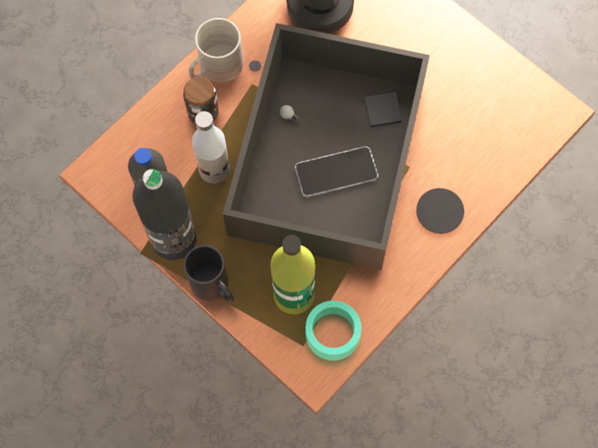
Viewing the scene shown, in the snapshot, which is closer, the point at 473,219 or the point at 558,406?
the point at 473,219

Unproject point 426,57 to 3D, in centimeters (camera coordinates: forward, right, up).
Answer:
(215.0, 24.1, 31.4)

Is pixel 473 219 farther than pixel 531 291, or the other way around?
pixel 531 291

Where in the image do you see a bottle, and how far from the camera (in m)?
(210,150), 2.058 m

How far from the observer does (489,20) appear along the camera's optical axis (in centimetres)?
304.7

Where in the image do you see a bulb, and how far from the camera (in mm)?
[288,113], 2217 mm

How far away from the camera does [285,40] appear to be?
221.2 cm

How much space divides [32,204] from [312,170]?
98.5cm

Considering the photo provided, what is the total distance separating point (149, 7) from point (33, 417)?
3.705 ft

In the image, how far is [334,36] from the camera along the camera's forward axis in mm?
2167

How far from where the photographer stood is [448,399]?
8.891 ft

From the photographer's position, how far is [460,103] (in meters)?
2.25

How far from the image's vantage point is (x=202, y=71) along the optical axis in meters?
2.25

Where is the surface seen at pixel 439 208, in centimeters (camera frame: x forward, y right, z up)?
(217.4, 26.7, 2.9)

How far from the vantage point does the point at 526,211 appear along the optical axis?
2866mm

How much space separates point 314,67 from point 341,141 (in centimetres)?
16.9

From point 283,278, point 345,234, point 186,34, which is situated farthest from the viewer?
point 186,34

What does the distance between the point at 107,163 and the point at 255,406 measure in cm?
78.8

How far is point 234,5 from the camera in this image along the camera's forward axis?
3070 millimetres
